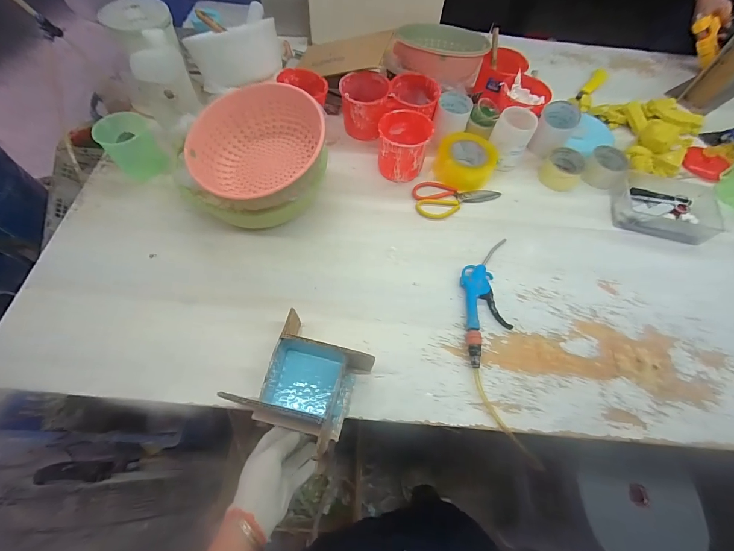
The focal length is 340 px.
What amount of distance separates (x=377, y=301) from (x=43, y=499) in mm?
1206

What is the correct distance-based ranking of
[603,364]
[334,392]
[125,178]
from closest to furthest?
[334,392] → [603,364] → [125,178]

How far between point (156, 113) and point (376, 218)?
51.9cm

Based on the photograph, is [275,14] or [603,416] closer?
[603,416]

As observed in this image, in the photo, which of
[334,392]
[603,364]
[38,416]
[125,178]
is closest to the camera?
[334,392]

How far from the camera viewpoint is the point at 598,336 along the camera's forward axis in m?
0.65

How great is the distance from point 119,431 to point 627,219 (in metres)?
1.51

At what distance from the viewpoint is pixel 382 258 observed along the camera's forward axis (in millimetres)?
702

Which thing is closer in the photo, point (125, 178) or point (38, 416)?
point (125, 178)

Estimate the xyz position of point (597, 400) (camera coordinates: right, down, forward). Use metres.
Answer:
(0.398, 0.216, 0.580)

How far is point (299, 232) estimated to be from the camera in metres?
0.70

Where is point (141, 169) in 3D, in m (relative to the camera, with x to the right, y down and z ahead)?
(-0.498, -0.235, 0.742)

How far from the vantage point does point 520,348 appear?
0.61 metres

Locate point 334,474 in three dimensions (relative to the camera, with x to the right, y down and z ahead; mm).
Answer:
(-111, 675, 1138)

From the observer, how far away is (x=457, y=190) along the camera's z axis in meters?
0.77

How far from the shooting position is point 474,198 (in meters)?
0.77

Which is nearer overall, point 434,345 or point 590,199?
point 434,345

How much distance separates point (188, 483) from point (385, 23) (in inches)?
55.93

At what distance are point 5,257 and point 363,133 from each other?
1.28 meters

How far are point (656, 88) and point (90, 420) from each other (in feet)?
6.63

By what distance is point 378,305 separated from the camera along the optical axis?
2.213 feet

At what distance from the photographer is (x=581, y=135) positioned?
89.5cm

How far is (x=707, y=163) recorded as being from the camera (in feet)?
2.81
